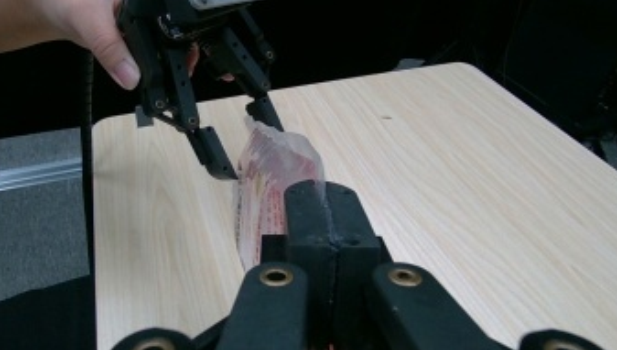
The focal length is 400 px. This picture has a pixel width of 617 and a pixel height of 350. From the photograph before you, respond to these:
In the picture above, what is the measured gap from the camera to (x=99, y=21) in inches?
9.23

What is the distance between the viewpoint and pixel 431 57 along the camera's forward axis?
5.026 ft

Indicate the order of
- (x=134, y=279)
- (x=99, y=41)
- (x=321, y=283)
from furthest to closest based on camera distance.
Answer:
(x=134, y=279), (x=99, y=41), (x=321, y=283)

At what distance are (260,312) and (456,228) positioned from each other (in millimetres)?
392

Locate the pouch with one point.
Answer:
(277, 164)

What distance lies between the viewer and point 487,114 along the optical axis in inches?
22.75

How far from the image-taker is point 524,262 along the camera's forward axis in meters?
0.39

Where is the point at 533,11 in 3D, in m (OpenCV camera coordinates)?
(0.736, -0.534, 1.370)

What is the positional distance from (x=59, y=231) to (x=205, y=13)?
112.8cm

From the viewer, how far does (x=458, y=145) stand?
52.0 centimetres

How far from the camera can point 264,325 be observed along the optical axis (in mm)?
60

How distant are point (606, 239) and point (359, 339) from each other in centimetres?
45.1

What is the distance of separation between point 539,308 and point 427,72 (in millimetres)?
409

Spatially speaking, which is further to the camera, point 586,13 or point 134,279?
point 586,13

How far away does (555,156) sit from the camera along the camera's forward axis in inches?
20.38

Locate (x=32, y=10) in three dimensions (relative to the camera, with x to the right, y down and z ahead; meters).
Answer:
(-0.194, -0.116, 0.268)

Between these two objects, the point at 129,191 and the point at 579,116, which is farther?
the point at 579,116

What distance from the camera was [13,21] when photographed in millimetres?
277
